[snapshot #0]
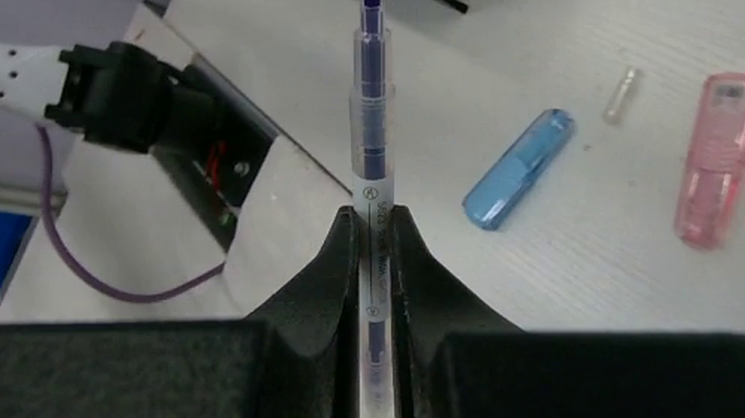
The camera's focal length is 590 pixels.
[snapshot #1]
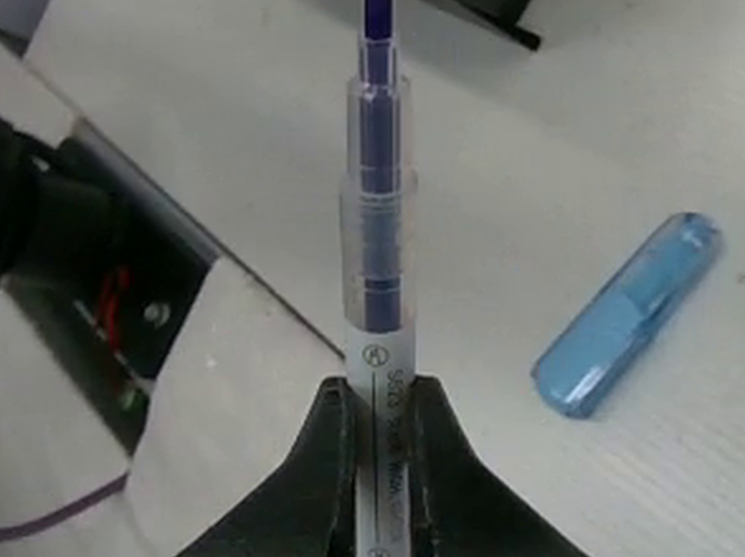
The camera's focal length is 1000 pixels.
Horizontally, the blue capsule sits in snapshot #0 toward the right.
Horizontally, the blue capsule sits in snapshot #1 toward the right.
